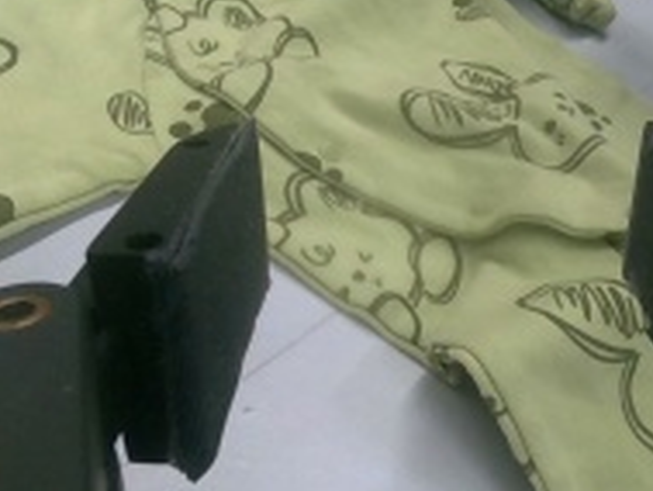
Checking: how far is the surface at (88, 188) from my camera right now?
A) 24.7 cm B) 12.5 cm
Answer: A) 24.7 cm
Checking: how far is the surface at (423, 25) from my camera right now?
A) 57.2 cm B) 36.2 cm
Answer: B) 36.2 cm
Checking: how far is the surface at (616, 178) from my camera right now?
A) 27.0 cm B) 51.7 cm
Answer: A) 27.0 cm
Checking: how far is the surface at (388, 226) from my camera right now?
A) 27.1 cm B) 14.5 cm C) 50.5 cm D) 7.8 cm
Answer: A) 27.1 cm
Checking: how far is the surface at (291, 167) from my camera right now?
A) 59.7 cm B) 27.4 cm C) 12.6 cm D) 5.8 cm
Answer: B) 27.4 cm
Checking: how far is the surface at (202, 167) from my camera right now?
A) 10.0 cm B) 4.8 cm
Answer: A) 10.0 cm
